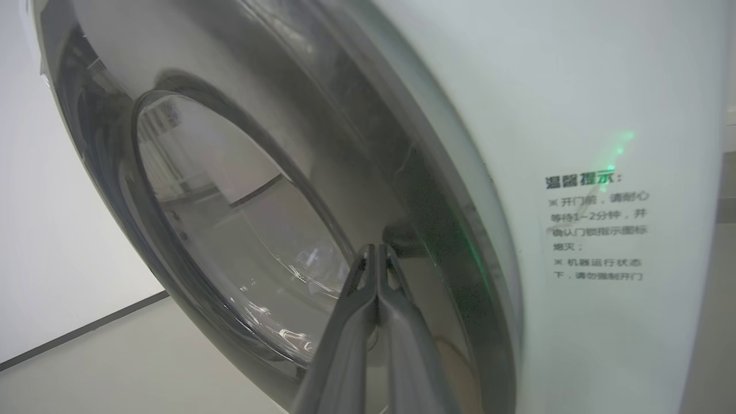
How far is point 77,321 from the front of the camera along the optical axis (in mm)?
1107

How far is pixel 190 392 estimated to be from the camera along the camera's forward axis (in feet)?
2.376

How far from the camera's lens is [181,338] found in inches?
36.31

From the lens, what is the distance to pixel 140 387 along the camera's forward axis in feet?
2.606

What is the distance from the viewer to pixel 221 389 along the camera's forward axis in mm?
708

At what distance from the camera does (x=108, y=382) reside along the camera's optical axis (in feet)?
2.799

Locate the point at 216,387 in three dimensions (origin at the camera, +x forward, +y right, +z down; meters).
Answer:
(0.715, -0.404, 0.476)

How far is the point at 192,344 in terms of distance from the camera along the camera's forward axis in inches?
34.96

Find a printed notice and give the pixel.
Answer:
[597,227]

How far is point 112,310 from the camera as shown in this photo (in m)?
1.146
